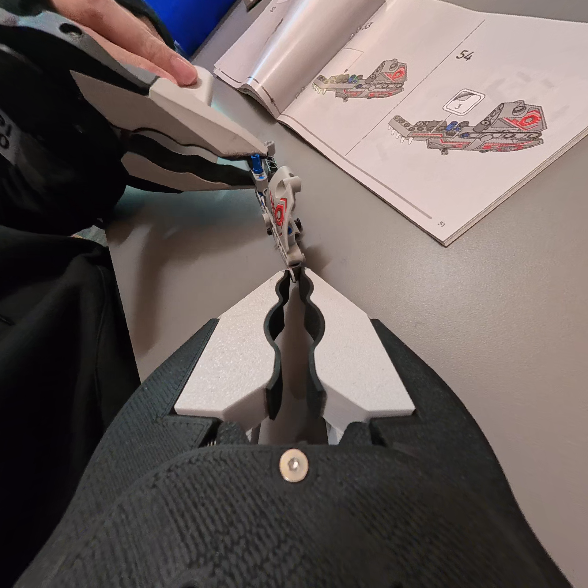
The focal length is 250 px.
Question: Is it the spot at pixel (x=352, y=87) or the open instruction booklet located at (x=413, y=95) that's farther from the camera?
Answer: the spot at pixel (x=352, y=87)

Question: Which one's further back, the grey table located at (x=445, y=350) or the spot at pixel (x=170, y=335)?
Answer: Probably the spot at pixel (x=170, y=335).

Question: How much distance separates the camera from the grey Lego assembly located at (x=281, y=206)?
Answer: Looks like 0.122 m.

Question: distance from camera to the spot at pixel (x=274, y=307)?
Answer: Looks like 0.101 m.

